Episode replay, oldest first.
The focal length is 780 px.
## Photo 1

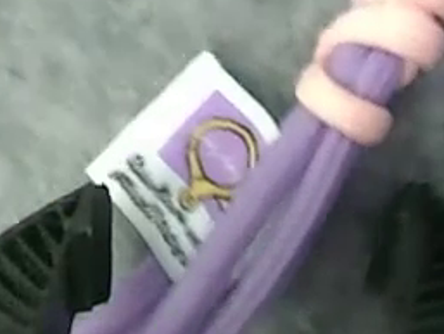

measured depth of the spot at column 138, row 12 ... 5.1 inches
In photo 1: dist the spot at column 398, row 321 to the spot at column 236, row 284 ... 1.1 inches
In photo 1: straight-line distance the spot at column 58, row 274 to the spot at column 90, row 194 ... 0.7 inches
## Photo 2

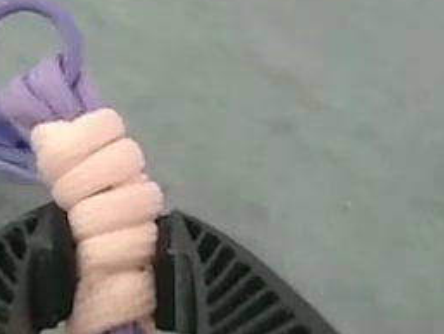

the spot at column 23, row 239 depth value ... 4.6 inches
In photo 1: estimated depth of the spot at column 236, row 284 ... 4.9 inches
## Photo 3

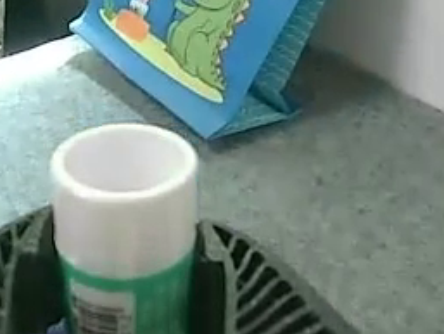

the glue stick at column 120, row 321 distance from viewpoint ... 4.6 inches
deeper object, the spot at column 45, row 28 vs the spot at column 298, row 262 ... the spot at column 45, row 28
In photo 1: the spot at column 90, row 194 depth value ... 4.7 inches
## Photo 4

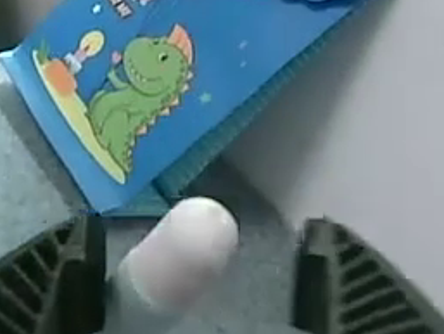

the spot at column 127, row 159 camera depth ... 20.3 inches
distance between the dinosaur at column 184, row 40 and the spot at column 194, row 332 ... 7.5 inches
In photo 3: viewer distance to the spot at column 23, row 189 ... 19.1 inches
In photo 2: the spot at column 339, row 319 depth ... 14.2 inches
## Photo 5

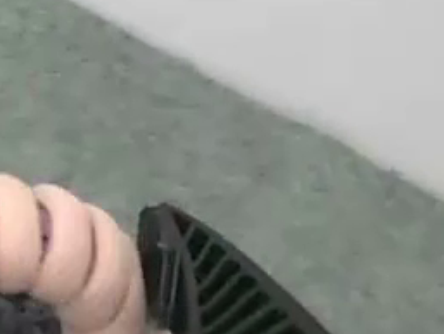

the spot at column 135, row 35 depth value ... 17.4 inches
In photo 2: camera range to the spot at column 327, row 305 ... 14.3 inches
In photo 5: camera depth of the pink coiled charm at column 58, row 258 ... 4.1 inches
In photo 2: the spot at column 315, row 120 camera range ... 17.4 inches
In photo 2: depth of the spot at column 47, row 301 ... 4.6 inches
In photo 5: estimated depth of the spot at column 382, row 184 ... 18.4 inches
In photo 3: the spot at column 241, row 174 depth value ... 19.5 inches
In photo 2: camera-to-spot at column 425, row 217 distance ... 16.3 inches
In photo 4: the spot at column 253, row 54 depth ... 19.7 inches
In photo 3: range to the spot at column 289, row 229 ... 17.9 inches
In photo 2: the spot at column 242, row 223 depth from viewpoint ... 15.0 inches
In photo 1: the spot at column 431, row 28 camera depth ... 4.6 inches
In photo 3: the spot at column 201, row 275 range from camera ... 4.7 inches
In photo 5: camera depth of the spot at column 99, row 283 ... 4.4 inches
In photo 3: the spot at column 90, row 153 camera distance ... 4.7 inches
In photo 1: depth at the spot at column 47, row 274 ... 4.1 inches
